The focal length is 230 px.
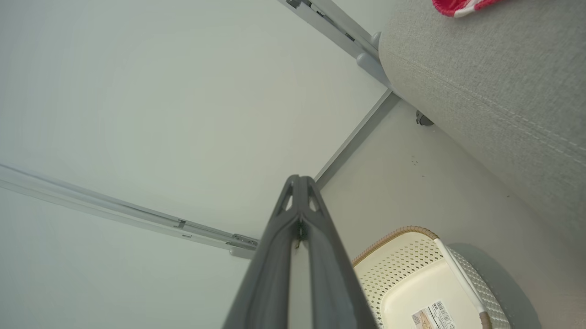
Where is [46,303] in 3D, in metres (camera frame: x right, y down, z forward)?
(-0.849, 0.487, 0.715)

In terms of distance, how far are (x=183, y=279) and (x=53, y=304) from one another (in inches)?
15.79

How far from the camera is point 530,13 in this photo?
0.568 feet

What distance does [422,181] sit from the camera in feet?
1.966

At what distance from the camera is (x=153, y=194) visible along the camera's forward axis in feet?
3.080

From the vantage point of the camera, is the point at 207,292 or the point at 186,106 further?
the point at 207,292

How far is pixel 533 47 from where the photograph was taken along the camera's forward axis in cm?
16.8

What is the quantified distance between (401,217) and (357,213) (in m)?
0.174

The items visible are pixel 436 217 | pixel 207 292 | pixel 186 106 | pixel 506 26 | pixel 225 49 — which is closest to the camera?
pixel 506 26

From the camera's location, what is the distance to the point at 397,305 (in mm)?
511

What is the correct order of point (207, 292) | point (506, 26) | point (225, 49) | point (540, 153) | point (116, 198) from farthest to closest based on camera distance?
point (116, 198) > point (207, 292) > point (225, 49) > point (506, 26) > point (540, 153)

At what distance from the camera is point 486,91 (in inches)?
8.18

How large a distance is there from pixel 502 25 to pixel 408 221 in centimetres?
49.7

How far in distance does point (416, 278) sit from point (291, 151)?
0.563 meters

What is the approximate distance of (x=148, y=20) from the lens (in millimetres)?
599

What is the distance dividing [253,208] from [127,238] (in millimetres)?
491

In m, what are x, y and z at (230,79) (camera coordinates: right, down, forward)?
(-0.196, -0.265, 0.705)

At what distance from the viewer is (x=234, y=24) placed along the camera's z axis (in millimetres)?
625

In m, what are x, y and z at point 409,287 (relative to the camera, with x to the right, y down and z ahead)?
(0.268, 0.285, 0.503)

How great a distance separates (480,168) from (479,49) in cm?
37.4

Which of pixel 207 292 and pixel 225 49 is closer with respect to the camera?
pixel 225 49

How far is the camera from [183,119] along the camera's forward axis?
765mm

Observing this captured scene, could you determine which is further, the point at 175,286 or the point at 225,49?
the point at 175,286
